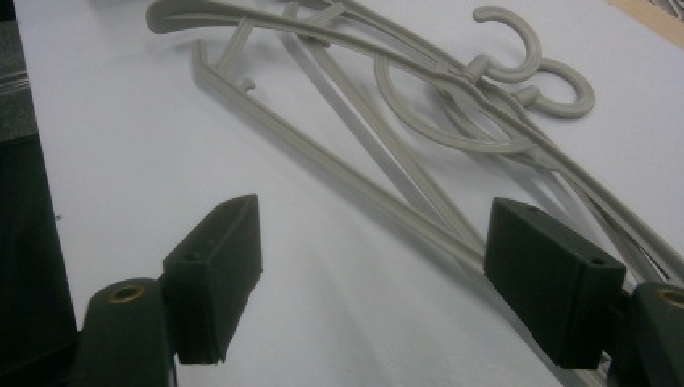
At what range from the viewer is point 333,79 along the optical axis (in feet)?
0.87

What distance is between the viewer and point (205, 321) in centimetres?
6.9

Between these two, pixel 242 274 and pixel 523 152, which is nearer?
pixel 242 274

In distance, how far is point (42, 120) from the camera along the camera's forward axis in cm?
23.1

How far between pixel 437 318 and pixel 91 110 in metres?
0.26

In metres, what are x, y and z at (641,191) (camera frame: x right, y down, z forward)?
(0.198, -0.003, 0.229)

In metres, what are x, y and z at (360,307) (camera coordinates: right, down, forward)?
(0.010, 0.058, 0.181)

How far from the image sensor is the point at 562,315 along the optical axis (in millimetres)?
73

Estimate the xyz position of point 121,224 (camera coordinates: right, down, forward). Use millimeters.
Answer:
(-124, 17, 197)

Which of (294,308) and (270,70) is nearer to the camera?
(294,308)

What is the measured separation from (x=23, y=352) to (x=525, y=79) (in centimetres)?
33.9

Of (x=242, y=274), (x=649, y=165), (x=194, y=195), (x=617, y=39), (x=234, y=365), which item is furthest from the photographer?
(x=617, y=39)

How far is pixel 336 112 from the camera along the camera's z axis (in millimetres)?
250

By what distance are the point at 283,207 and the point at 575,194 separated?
0.611 ft

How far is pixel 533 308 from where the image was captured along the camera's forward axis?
0.270 feet

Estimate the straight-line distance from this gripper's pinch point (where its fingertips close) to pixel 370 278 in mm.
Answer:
86

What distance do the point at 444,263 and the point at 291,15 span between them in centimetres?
22.8

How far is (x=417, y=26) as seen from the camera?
1.009 feet

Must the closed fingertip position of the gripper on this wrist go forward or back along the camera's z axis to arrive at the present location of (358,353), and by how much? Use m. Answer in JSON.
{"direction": "forward", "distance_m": 0.057}

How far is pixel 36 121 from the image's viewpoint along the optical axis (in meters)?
0.23

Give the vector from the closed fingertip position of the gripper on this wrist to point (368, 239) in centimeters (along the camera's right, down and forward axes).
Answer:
(0.7, 1.7, 8.8)

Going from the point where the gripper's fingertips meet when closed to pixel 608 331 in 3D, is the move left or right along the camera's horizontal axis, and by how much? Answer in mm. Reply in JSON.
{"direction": "right", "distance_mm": 45}

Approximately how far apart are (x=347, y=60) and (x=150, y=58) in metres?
0.15

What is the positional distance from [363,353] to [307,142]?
0.13 m

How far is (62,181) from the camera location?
0.684 feet

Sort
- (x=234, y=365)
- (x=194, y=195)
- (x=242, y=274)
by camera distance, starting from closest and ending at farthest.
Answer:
(x=242, y=274) < (x=234, y=365) < (x=194, y=195)

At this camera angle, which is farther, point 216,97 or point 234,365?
point 216,97
